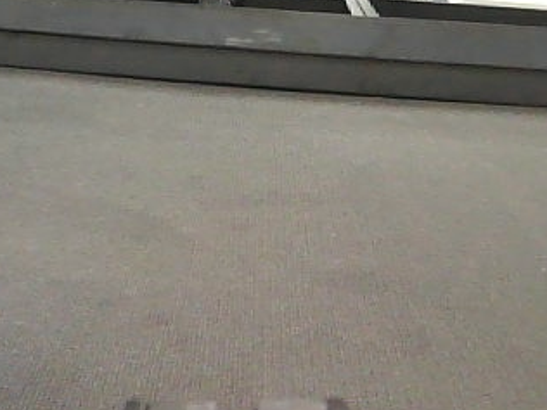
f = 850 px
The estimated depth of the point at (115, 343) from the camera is 17 in.
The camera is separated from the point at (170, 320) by 18 in.
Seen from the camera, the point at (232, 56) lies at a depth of 36 in.
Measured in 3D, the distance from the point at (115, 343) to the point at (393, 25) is 23 in.
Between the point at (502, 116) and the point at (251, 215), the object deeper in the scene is the point at (502, 116).
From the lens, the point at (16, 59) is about 36 in away.
